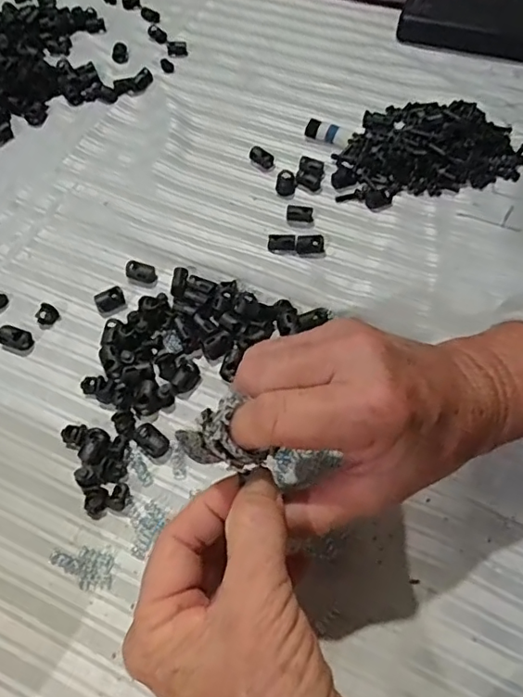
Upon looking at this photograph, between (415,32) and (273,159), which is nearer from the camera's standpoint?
(273,159)

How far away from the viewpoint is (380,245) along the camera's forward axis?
15.43 inches

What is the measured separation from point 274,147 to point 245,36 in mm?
180

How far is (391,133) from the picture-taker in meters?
0.436

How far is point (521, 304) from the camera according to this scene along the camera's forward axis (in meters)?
0.350

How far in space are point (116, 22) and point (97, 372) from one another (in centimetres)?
41.9

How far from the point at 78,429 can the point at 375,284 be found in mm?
217

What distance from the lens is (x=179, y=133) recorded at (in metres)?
0.458

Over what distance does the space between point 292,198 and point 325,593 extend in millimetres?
285

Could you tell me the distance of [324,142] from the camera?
45.1cm

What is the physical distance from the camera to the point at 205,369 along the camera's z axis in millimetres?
340

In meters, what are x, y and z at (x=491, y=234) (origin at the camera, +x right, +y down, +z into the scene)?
(0.168, -0.083, 0.395)

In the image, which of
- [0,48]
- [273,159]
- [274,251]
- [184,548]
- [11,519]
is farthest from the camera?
[0,48]

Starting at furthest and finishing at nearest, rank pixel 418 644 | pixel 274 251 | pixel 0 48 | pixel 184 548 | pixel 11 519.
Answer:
pixel 0 48, pixel 274 251, pixel 11 519, pixel 418 644, pixel 184 548

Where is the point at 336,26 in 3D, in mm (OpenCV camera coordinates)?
(75, -325, 544)

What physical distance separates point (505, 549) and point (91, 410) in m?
0.243

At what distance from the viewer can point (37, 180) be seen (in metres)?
0.424

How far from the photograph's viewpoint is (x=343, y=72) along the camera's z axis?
50.7cm

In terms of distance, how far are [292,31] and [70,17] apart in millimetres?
224

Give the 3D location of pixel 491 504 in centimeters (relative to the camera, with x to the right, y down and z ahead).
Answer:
(12.4, 8.5, 29.0)

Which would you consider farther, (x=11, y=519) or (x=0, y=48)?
(x=0, y=48)

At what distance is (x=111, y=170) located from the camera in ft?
1.429

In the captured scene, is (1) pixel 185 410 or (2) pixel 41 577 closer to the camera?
(2) pixel 41 577
